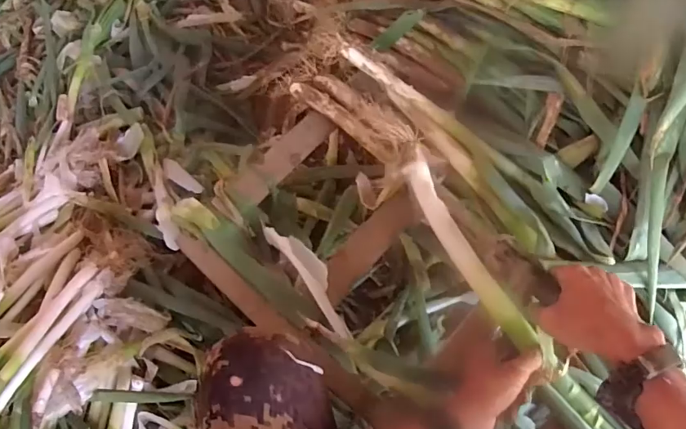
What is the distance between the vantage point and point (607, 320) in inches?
15.58

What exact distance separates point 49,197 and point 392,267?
680 mm

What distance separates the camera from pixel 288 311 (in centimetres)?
57.5

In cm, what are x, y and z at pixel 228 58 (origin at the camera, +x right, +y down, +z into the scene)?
(-28.1, -36.4, 112.6)

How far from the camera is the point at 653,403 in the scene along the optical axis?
1.060 feet

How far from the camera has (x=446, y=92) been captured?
68.9cm

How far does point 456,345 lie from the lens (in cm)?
55.6

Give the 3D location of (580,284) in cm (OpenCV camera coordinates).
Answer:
(23.0, 6.7, 44.7)

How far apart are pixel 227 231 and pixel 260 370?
10.55 inches

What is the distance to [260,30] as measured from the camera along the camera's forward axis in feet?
3.90

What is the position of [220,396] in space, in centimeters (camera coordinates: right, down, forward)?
(-10.6, 14.3, 38.3)

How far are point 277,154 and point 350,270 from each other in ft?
0.64

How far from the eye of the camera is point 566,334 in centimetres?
41.8

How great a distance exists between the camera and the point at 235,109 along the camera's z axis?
1.06 m

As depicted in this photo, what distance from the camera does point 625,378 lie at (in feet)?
1.16
